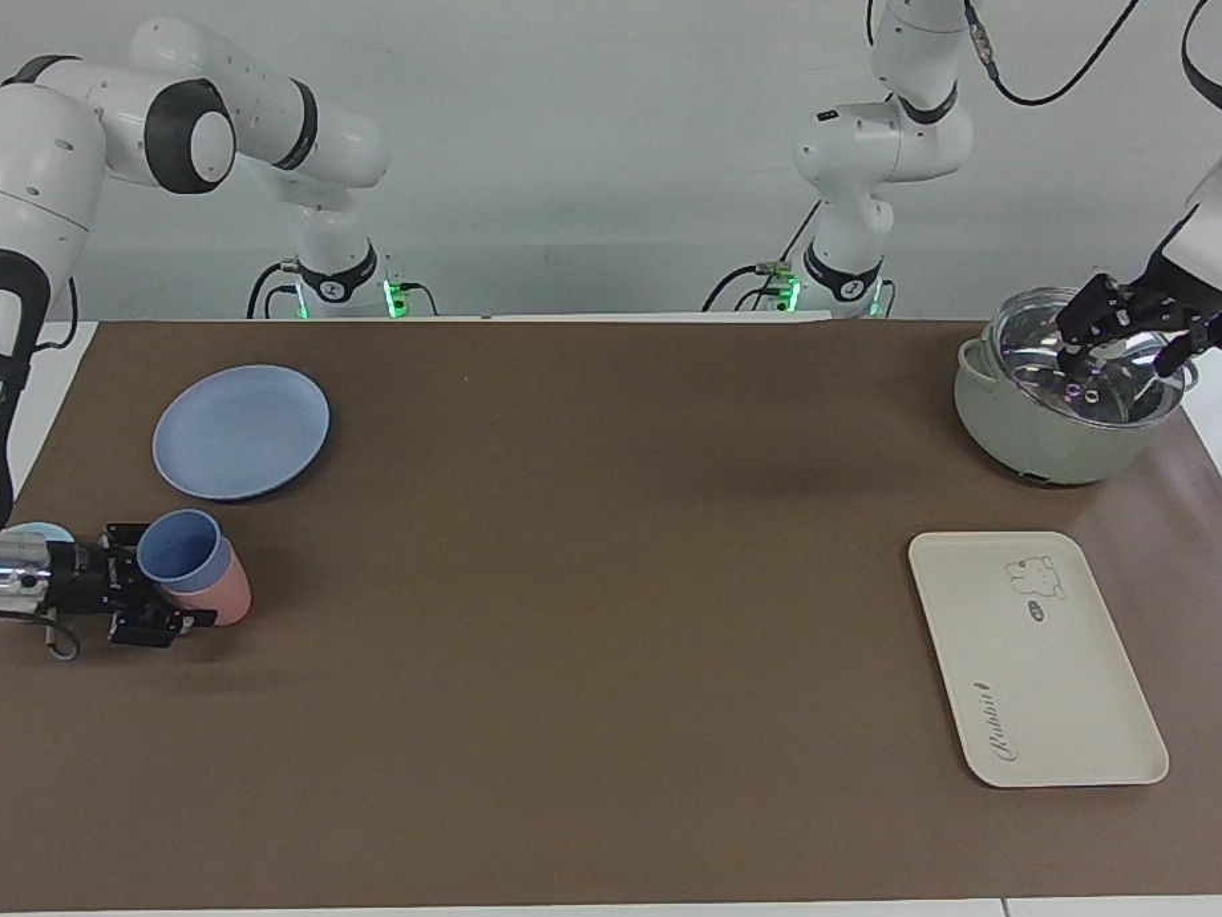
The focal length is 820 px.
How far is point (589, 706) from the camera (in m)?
0.90
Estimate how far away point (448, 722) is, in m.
0.89
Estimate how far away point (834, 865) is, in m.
0.81
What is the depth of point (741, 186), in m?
1.78
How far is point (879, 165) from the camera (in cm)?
112.8
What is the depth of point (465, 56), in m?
1.53
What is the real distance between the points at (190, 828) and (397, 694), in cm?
23.5
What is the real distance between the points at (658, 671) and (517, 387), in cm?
46.6
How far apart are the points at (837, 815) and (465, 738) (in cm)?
39.7
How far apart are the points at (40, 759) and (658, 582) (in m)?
0.69
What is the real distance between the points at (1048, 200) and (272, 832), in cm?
196.4
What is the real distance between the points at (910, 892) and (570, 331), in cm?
84.4
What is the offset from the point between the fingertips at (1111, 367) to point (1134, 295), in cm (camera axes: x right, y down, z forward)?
-3.6, -4.6, -8.7
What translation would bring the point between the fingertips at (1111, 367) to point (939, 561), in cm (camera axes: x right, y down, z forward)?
-4.8, 20.4, 25.8
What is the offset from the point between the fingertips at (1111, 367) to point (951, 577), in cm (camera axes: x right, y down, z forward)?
-3.9, 22.2, 24.6
